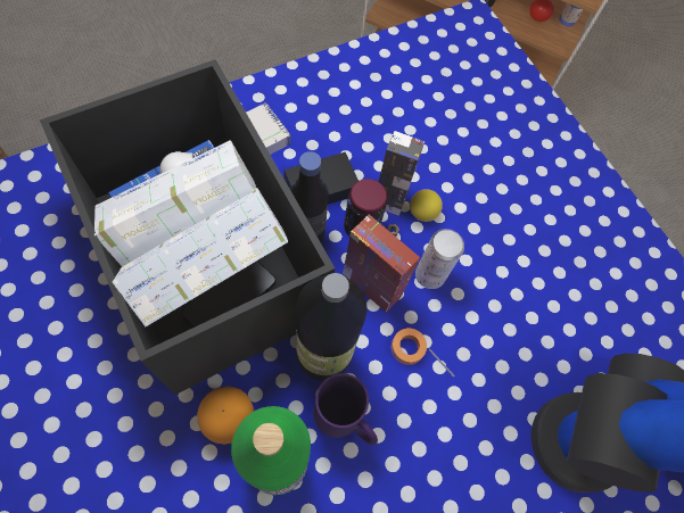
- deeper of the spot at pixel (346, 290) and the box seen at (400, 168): the box seen at (400, 168)
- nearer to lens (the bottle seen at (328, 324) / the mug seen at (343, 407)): the bottle
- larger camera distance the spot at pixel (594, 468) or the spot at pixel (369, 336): the spot at pixel (369, 336)
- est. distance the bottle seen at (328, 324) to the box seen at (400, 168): 32.9 cm
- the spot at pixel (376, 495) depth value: 87.6 cm
